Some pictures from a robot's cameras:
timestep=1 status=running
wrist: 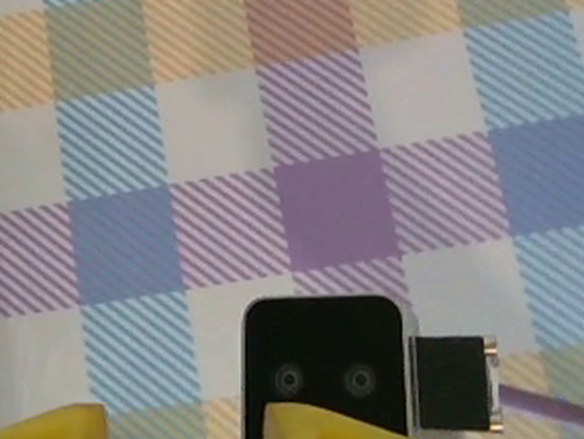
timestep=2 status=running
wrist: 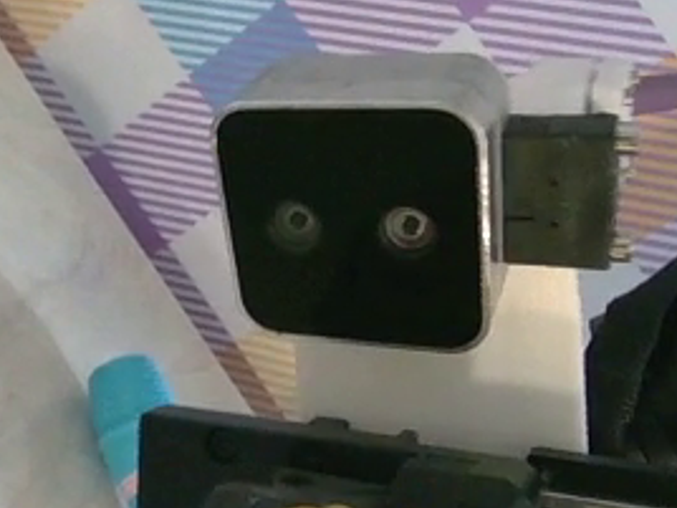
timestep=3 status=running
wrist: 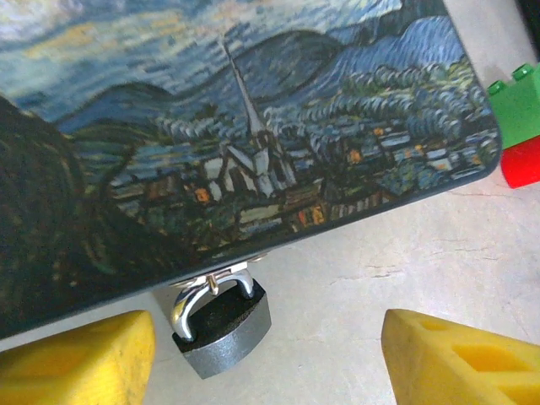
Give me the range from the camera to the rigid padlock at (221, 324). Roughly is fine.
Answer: About 10 centimetres from the camera.
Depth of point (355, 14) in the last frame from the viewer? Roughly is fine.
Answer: It's about 8 centimetres away.
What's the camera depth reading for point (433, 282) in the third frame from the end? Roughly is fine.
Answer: Point (433, 282) in the third frame from the end sits about 67 centimetres away.
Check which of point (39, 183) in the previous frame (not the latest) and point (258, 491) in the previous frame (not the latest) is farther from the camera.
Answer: Point (39, 183) in the previous frame (not the latest).
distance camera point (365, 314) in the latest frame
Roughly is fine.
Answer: The depth is 15 centimetres.
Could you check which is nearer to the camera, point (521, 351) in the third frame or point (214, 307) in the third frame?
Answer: point (521, 351) in the third frame
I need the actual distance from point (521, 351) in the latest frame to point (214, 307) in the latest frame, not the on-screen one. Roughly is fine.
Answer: Approximately 7 centimetres.
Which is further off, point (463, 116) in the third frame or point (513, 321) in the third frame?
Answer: Point (513, 321) in the third frame is the more distant one.
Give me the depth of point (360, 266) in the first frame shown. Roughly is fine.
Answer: 67 centimetres, roughly.
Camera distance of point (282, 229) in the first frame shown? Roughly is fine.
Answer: Its depth is about 67 centimetres.
